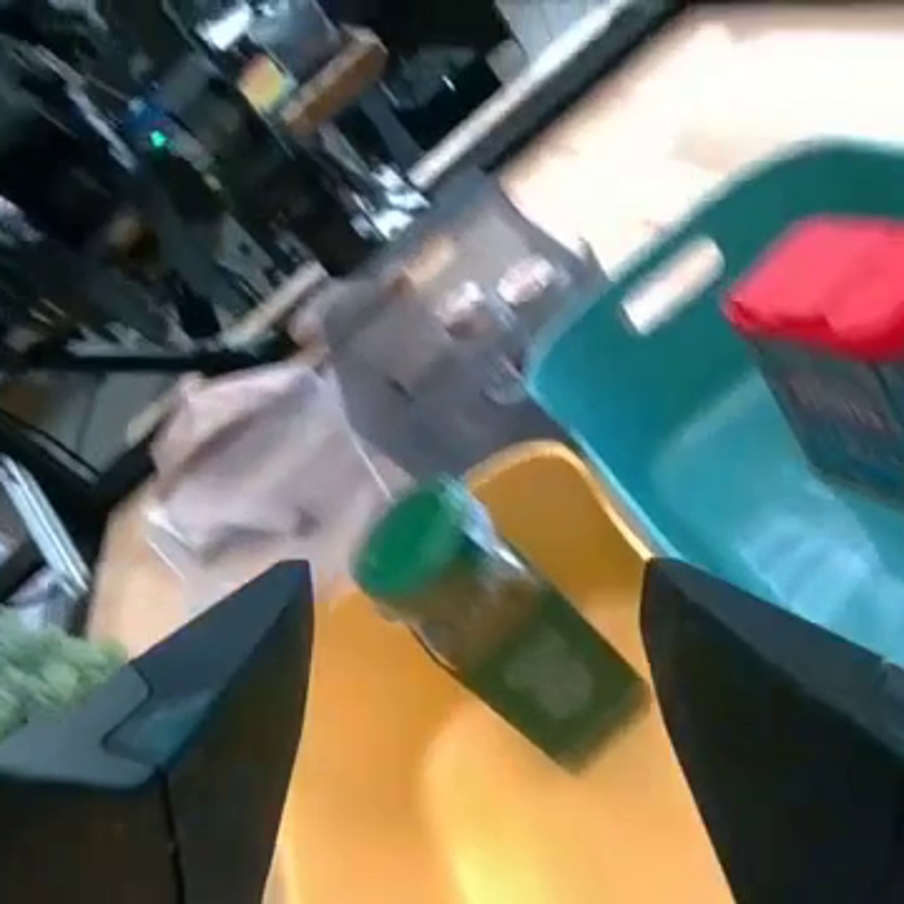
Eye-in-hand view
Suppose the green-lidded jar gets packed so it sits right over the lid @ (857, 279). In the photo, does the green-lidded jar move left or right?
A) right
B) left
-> A
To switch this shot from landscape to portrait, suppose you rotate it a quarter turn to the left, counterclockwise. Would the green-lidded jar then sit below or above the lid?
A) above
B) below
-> B
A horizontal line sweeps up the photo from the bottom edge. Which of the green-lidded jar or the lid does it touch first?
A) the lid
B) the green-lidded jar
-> B
